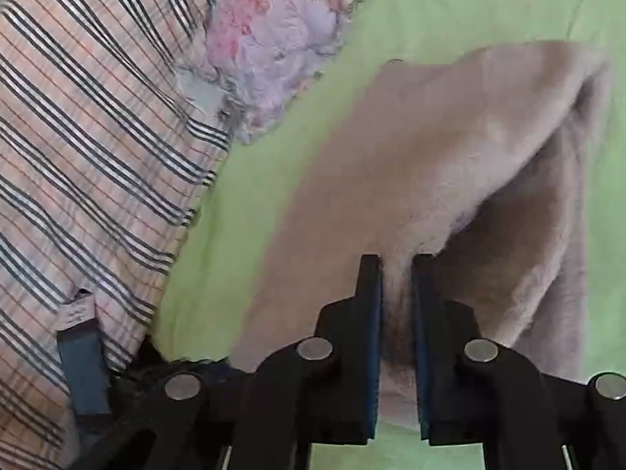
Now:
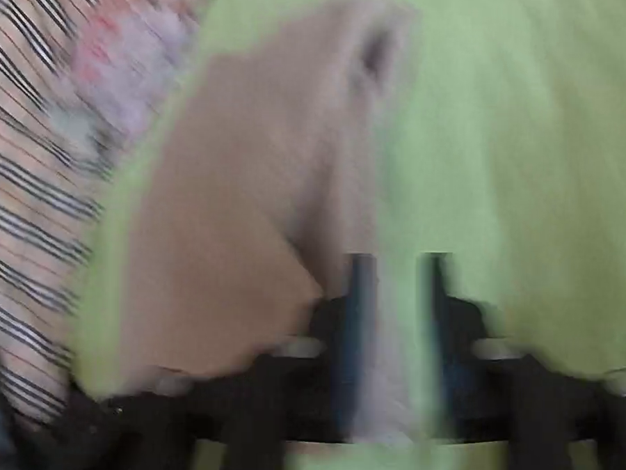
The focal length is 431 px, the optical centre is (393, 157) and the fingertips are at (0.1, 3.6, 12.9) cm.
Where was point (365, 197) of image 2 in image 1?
[576, 232]
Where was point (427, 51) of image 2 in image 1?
[623, 103]
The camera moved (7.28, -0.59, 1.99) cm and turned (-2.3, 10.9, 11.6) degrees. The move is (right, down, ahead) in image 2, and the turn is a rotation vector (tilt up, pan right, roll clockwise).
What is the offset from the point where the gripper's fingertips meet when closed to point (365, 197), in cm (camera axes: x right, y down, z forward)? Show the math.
In image 1: (576, 232)
Lens distortion: too large to triangulate
Depth by eye ≈ 20.2 cm
Right of the camera = (x − centre x) × depth / focal length = (365 − 393) × 20.2 / 431 = -1.3 cm
Down from the camera = (y − centre y) × depth / focal length = (197 − 157) × 20.2 / 431 = 1.9 cm
Offset = (right, down, depth) − fingertips = (-1.3, 1.9, 20.2) − (0.1, 3.6, 12.9) = (-1.4, -1.7, 7.3) cm
Between the fingers? no
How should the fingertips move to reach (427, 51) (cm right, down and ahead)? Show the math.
In image 1: (623, 103)
Lens distortion: too large to triangulate
Depth by eye ≈ 26.6 cm
Right of the camera ≈ 2.2 cm
Down from the camera ≈ -6.7 cm
Offset = (right, down, depth) − fingertips = (2.2, -6.7, 26.6) − (0.1, 3.6, 12.9) = (2.1, -10.3, 13.7) cm
Between the fingers? no
